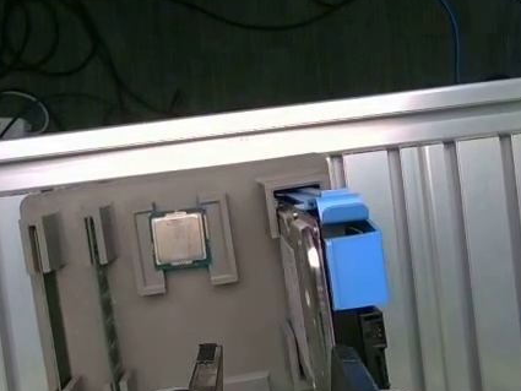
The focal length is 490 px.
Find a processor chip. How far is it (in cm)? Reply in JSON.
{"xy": [180, 244], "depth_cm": 31.1}
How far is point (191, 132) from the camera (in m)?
0.330
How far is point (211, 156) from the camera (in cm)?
33.1
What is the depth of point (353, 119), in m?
0.334
